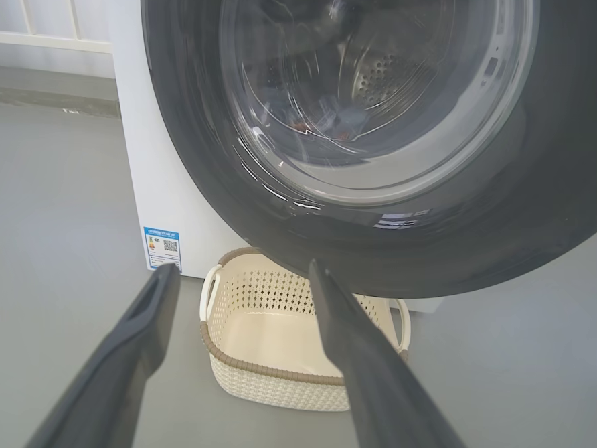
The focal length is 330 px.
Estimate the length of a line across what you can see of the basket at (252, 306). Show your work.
Real size ≈ 23.8 cm
Edges: (233, 251), (289, 408)
Apparent size = √((289 − 233)² + (408 − 251)²) = 167 px
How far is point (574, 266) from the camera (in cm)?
78.3
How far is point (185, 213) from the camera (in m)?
0.541
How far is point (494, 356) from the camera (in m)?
0.562
